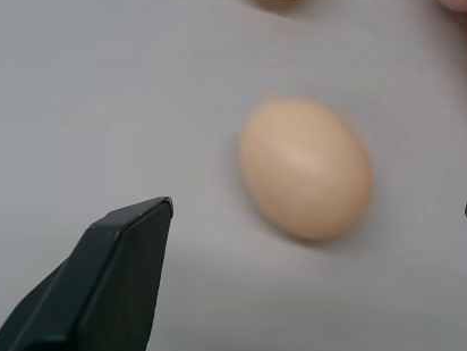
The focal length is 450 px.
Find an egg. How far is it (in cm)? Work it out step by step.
Pixel: (306, 169)
Endpoints: (252, 115), (357, 221)
Size in the image = sqrt((357 - 252)^2 + (221 - 115)^2) = 149 px
True size: about 4.7 cm
Distance = focal length * true size / size in the image = 450 * 4.7 / 149 = 14.2 cm
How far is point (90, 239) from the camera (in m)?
0.072
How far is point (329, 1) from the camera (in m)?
0.199
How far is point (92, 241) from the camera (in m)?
0.071
